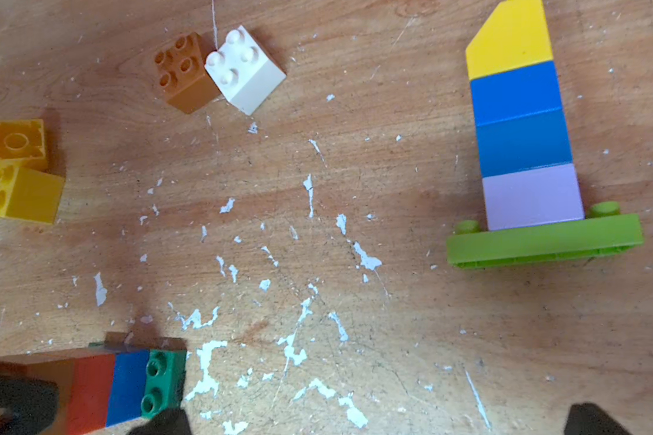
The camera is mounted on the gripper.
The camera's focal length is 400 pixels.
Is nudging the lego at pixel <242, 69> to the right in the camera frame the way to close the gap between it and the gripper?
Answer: yes
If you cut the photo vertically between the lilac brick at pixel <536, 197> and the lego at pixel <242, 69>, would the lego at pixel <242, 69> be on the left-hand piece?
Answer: yes
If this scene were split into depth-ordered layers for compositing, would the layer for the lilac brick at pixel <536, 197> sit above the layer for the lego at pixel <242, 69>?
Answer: yes
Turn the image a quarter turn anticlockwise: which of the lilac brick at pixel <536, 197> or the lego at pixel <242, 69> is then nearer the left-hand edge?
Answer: the lego
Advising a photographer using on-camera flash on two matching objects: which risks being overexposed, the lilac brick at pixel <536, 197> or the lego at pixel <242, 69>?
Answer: the lilac brick
